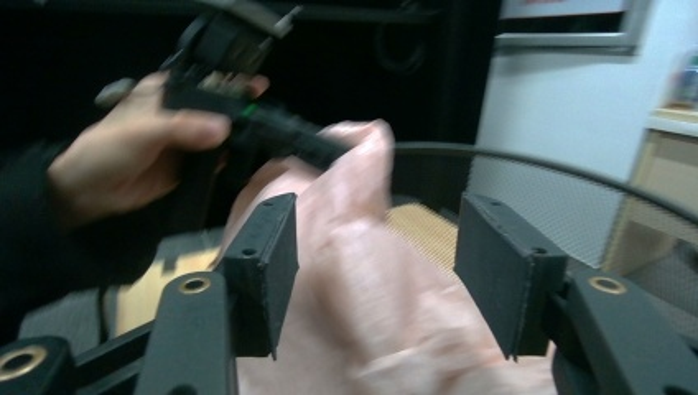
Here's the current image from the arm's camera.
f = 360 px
Camera distance of pixel (469, 186)?
A. 4.40 m
B. 0.96 m
C. 2.06 m
D. 0.45 m
=> C
Which is farther away in this picture, pixel (93, 23) or pixel (369, 61)?
A. pixel (93, 23)
B. pixel (369, 61)
=> B
Quick one: pixel (672, 175) or pixel (516, 252), which is farther out from the camera?
A. pixel (672, 175)
B. pixel (516, 252)
=> A
Which has the larger depth value, pixel (349, 94) or pixel (58, 22)?
A. pixel (349, 94)
B. pixel (58, 22)
=> A
Q: distance between pixel (58, 22) and pixel (369, 61)?
A. 3.11 m
B. 0.64 m
C. 1.08 m
D. 1.83 m
=> C
